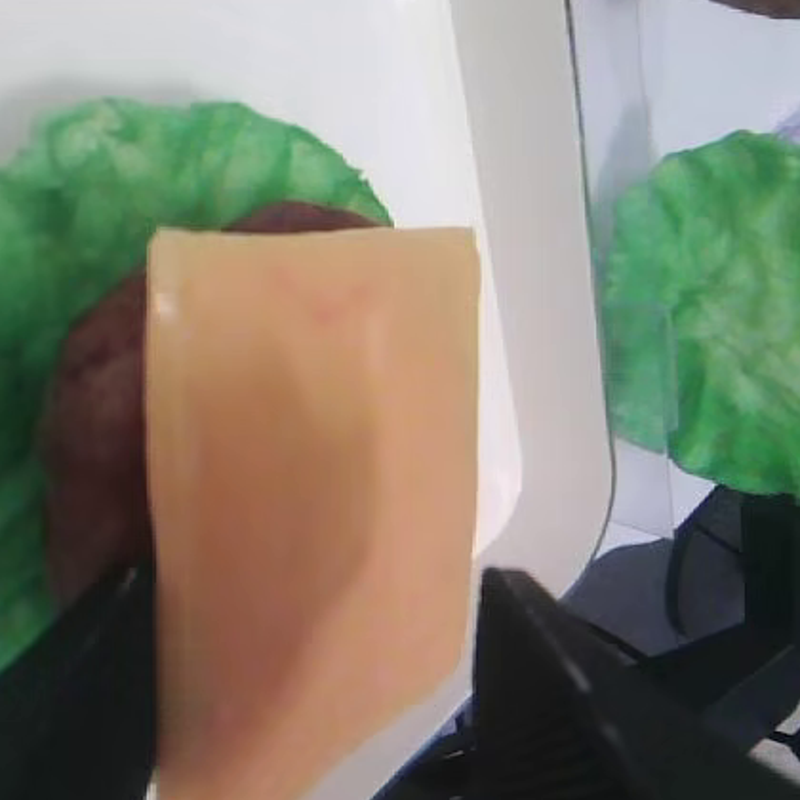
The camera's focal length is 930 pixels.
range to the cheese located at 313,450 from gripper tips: 2.2 centimetres
